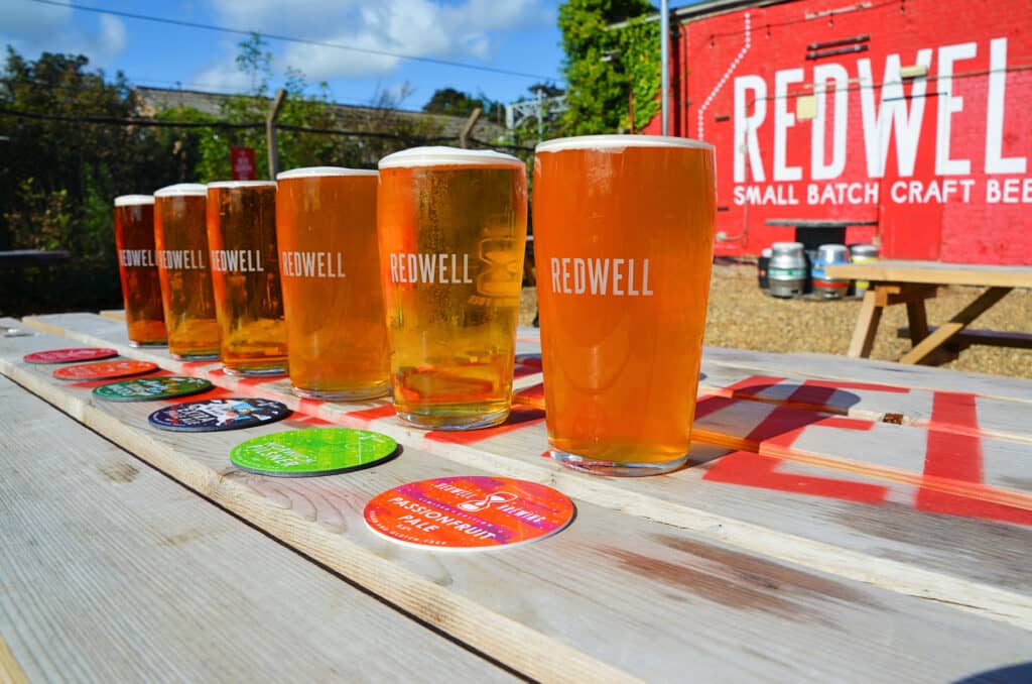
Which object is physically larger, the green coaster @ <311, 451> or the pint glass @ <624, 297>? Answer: pint glass
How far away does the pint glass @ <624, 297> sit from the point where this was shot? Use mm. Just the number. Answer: 519
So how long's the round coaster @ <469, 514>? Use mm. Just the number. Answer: 94
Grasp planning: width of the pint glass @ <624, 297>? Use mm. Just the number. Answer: 82
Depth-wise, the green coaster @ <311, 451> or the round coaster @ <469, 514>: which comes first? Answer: round coaster
